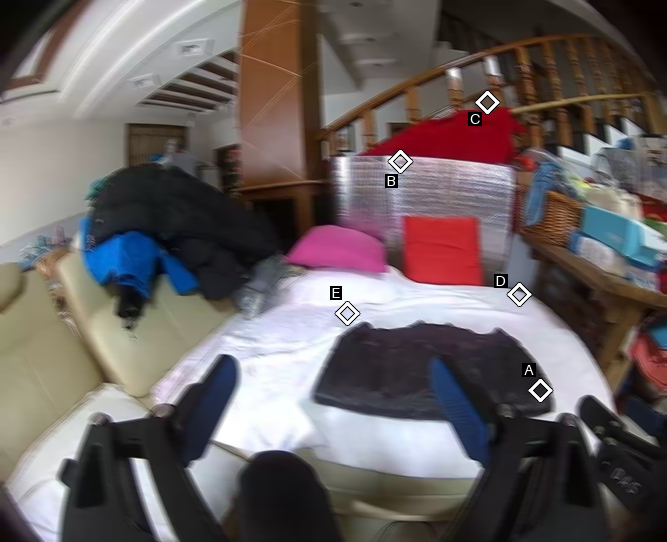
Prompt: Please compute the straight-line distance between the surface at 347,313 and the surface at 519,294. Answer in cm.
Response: 78.7 cm

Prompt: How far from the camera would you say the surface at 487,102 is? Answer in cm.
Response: 176.2 cm

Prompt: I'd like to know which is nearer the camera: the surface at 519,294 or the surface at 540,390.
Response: The surface at 540,390

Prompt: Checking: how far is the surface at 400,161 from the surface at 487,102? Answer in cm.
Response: 189.1 cm

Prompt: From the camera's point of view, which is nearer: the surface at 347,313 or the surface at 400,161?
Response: The surface at 347,313

